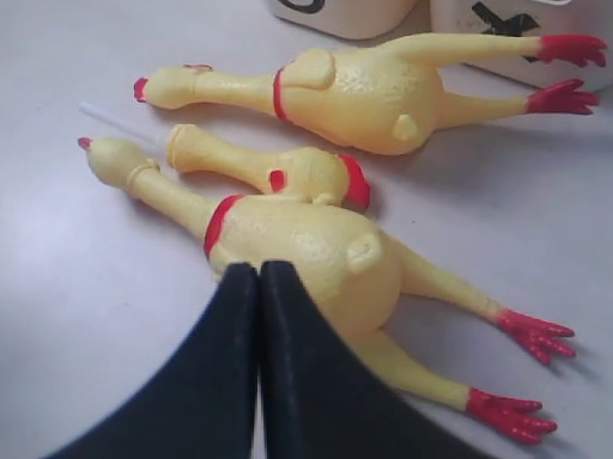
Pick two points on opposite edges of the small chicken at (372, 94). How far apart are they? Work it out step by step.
Real size ≈ 7.7 cm
Endpoints: (366, 48), (381, 154)
Size in the image = √((381 - 366)² + (154 - 48)²) = 107 px
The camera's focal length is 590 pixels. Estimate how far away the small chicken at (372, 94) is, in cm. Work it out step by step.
Depth = focal length · real size / size in the image = 590 · 7.7 / 107 = 42.5 cm
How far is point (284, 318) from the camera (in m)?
0.09
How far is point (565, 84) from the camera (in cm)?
41.6
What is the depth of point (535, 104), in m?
0.43
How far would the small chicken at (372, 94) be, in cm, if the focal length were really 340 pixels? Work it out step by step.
Depth = focal length · real size / size in the image = 340 · 7.7 / 107 = 24.5 cm
